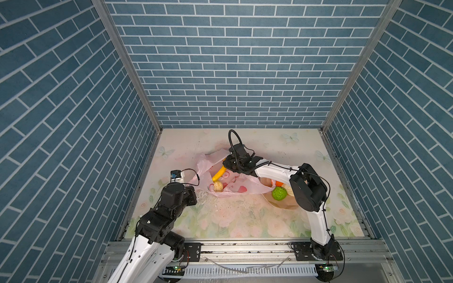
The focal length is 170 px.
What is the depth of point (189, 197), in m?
0.660
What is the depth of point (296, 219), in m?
0.849
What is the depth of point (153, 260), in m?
0.580
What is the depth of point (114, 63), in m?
0.822
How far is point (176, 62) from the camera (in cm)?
90.6
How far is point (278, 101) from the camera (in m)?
1.100
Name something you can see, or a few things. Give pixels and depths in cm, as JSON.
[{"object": "green fake fruit", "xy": [279, 193], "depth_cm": 86.1}, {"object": "white slotted cable duct", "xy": [261, 271], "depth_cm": 71.4}, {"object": "aluminium base rail", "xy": [283, 252], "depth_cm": 76.5}]
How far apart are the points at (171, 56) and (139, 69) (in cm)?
20.8
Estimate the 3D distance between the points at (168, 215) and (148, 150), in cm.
72.8
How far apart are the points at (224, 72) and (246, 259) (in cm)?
91.6
